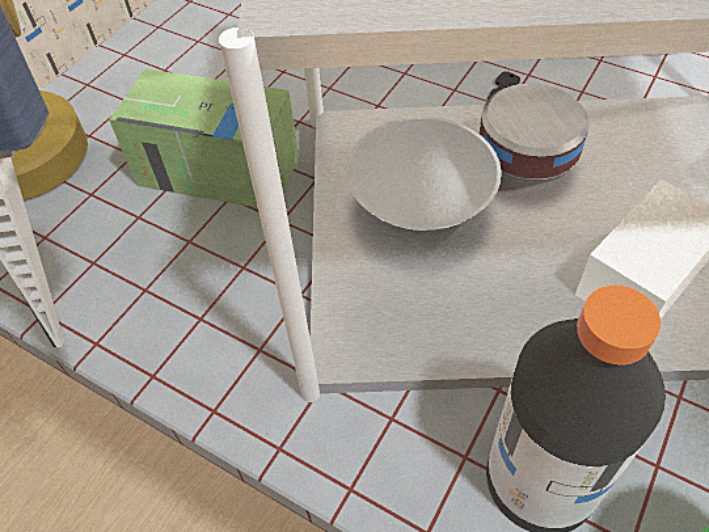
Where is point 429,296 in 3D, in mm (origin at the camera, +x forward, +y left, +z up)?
(492, -53, -22)

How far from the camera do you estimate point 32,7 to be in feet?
5.795

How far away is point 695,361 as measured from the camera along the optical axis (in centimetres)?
45.3

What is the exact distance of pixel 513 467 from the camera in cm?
36.4

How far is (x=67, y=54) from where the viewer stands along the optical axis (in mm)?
1922

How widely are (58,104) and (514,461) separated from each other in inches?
19.01

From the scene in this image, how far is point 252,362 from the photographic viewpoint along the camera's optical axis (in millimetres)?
483

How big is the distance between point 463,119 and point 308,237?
176mm

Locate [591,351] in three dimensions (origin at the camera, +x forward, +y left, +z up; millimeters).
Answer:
(280, -96, -35)

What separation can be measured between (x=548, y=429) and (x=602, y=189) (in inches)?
11.57

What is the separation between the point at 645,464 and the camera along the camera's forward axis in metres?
0.429

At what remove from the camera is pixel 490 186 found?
523 mm

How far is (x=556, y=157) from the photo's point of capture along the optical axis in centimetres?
53.1

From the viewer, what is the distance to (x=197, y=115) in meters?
0.525

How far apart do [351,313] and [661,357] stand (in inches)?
8.22

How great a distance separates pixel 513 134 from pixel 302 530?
97.8cm

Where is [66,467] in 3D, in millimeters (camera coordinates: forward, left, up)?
(1377, 565, -394)
